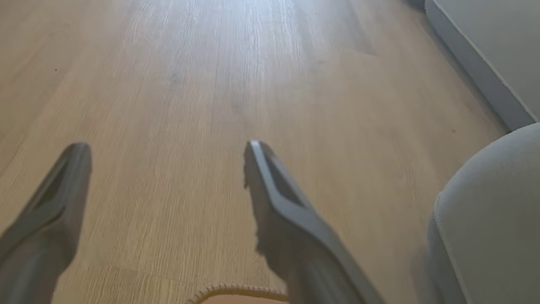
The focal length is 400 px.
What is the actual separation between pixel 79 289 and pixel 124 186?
20.1 centimetres

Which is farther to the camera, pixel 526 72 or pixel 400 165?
pixel 526 72

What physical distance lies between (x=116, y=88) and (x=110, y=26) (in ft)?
0.93

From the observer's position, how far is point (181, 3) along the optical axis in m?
1.25

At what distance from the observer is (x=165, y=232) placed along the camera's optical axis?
674 millimetres

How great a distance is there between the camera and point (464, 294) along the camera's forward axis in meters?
0.67

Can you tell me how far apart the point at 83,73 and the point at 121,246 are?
465 millimetres

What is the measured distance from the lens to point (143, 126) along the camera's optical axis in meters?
0.82

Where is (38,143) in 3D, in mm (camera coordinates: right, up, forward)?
(-445, 11, 696)

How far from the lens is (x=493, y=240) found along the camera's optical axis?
0.64m

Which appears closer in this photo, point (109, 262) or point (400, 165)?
point (109, 262)

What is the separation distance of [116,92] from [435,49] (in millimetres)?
1187

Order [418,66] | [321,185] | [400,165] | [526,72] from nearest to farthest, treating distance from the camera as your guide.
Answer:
[321,185] < [400,165] < [526,72] < [418,66]

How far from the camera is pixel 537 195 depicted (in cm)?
59.0

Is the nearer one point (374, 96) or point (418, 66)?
point (374, 96)

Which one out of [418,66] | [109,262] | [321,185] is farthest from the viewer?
[418,66]

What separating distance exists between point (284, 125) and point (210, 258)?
1.336ft

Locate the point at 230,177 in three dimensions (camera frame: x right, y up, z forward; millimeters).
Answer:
(-81, -51, 806)

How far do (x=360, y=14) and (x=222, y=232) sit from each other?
1.19 m

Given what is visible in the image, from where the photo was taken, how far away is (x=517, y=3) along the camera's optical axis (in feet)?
4.05

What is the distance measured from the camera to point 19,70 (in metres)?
0.81

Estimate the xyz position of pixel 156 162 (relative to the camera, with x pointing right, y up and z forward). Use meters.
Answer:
(-0.225, -0.024, 0.767)

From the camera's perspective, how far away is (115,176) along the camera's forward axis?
711 mm
